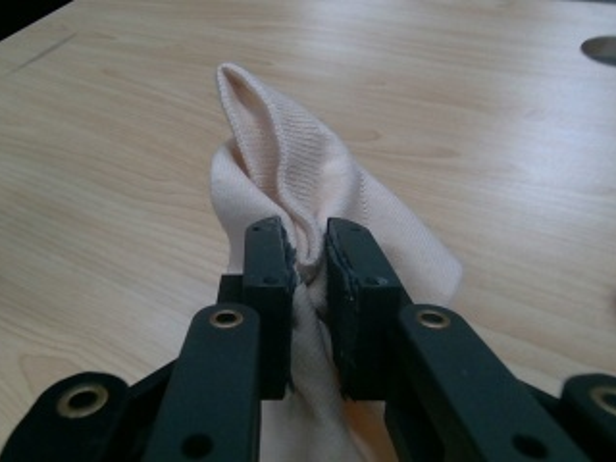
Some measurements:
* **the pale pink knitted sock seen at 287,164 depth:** 12 cm
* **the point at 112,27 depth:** 42 cm
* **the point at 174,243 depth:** 23 cm
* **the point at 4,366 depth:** 19 cm
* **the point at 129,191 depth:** 26 cm
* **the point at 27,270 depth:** 22 cm
